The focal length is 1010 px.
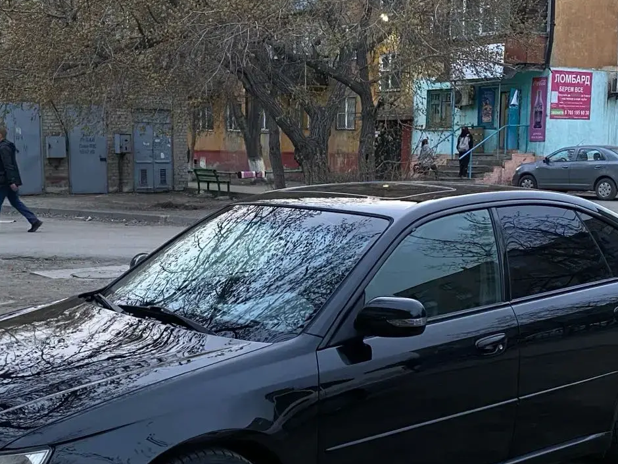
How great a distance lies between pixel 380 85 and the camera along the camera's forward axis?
23639mm

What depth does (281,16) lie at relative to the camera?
63.7 ft

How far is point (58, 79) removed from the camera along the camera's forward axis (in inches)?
814

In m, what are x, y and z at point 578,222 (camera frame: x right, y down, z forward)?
(1.36, -0.05, 5.18)

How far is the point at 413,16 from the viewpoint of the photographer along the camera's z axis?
20504 millimetres

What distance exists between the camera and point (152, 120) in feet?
91.1

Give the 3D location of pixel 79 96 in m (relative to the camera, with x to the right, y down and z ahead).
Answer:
(-4.76, -2.80, 21.24)

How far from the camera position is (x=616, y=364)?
16.4 feet

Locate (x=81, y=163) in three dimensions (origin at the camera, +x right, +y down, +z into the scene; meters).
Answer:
(-6.64, -1.98, 29.67)

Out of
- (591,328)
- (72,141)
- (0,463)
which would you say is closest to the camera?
(0,463)

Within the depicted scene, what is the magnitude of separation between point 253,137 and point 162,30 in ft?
63.4

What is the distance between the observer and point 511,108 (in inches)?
1397

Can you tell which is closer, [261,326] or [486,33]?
[261,326]

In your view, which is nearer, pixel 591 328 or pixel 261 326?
pixel 261 326

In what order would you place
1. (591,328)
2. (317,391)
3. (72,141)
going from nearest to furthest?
(317,391)
(591,328)
(72,141)

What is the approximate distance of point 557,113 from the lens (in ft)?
113

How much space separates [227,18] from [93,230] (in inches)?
177

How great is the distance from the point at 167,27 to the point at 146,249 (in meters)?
5.54

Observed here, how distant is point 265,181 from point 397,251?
33.5 metres

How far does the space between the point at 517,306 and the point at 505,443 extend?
62cm

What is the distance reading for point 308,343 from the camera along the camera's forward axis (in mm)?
3841

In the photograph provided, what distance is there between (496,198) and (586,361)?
89 cm

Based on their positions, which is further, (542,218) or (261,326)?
(542,218)
